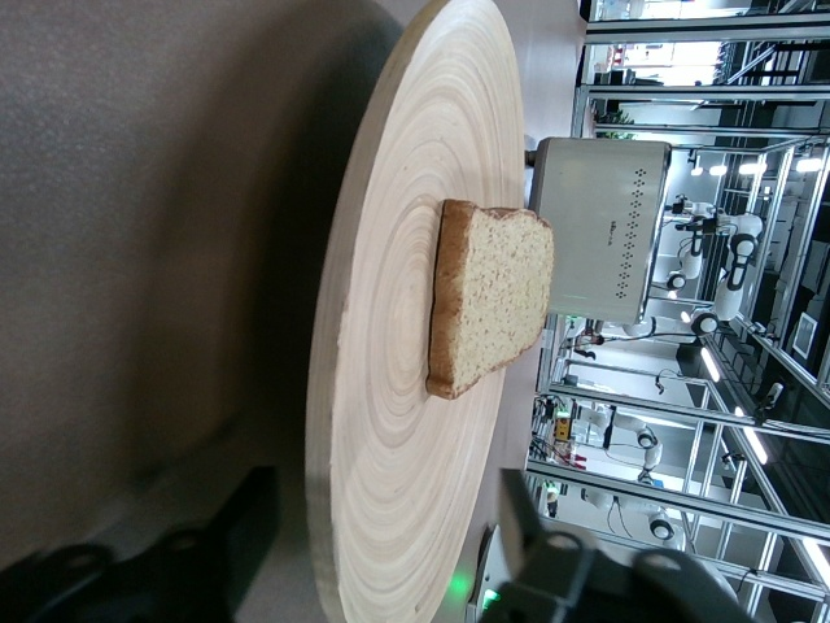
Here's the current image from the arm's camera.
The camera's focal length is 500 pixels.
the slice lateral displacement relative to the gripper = right: 57 mm
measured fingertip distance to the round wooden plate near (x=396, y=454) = 95 mm
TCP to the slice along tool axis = 157 mm
